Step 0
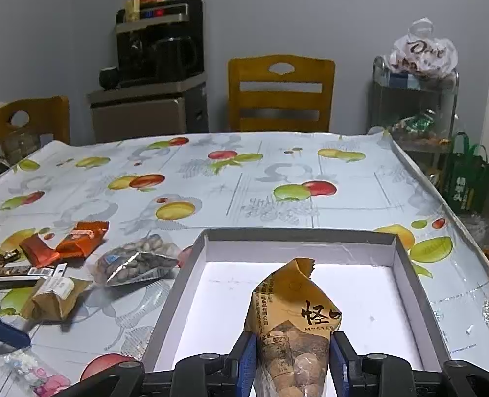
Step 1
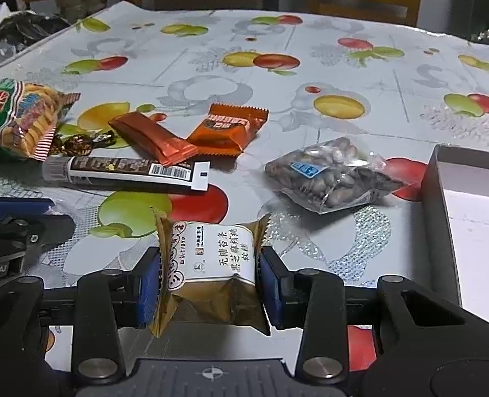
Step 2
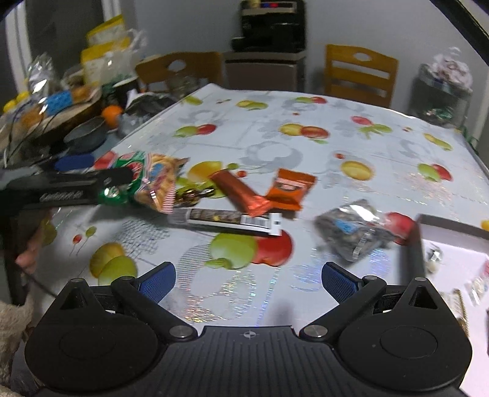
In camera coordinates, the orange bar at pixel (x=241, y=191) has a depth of 11.4 inches.
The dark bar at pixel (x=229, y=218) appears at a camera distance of 10.2 inches.
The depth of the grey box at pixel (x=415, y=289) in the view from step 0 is 10.2 inches.
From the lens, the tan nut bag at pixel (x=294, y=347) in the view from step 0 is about 4.8 inches away.
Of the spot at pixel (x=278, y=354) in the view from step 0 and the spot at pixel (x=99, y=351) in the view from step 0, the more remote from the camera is the spot at pixel (x=99, y=351) in the view from step 0.
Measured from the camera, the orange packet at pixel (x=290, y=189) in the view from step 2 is 11.0 inches away.
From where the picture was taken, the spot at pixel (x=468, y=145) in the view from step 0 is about 58.6 inches away.
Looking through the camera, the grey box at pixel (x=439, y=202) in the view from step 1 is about 8.4 inches away.
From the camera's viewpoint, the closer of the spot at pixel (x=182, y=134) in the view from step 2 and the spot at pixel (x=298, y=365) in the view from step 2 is the spot at pixel (x=298, y=365) in the view from step 2.
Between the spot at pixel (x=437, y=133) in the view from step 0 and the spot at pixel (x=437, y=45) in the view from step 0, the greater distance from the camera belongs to the spot at pixel (x=437, y=133) in the view from step 0.
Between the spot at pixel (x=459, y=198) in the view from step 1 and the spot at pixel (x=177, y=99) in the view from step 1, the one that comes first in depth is the spot at pixel (x=459, y=198) in the view from step 1.
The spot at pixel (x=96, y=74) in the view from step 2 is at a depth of 24.0 inches.
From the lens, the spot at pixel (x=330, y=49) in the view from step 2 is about 38.8 inches away.
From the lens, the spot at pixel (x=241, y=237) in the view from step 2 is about 10.2 inches away.
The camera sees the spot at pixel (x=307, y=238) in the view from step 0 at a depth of 13.8 inches.
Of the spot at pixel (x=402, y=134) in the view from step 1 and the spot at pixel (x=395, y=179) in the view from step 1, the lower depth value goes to the spot at pixel (x=395, y=179) in the view from step 1.
